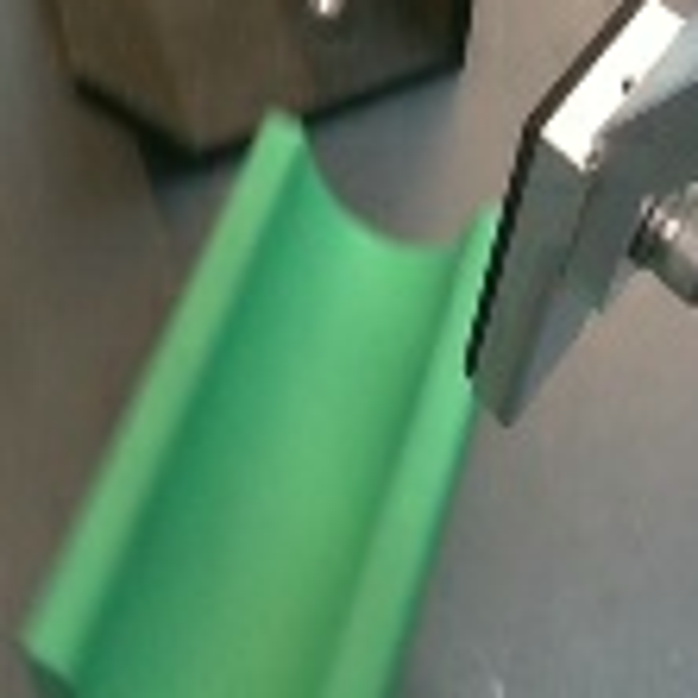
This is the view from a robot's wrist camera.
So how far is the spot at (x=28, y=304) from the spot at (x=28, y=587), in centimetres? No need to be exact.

~6 centimetres

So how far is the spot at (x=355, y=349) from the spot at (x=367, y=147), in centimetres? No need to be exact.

~6 centimetres

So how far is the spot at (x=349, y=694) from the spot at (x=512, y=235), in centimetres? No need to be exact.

~7 centimetres

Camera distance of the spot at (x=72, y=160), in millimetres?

That's 252 millimetres.

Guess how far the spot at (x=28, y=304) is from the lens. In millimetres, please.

It's 233 millimetres away.

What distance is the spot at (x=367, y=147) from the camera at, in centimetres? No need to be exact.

Close to 26 centimetres.

